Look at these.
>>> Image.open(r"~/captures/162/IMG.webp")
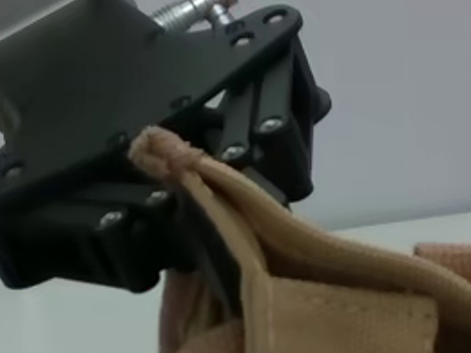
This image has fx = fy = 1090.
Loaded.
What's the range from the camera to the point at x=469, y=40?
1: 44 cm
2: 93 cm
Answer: 2
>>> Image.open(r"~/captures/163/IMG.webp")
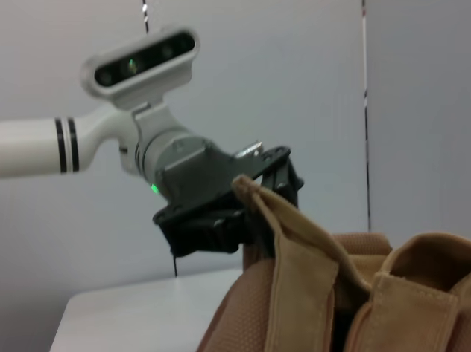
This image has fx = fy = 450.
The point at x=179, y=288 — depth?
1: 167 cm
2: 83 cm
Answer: 2
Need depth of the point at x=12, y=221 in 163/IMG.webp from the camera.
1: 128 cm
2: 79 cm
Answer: 2
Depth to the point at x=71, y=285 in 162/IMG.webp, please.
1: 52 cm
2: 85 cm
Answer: 2
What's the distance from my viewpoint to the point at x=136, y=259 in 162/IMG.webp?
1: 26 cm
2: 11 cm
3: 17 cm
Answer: 1
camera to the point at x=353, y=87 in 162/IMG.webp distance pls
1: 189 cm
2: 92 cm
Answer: 2
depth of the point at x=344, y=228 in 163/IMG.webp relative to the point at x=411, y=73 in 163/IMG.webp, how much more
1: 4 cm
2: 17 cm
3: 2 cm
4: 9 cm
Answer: 2
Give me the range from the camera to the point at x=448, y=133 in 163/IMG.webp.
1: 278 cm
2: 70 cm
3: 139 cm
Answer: 2
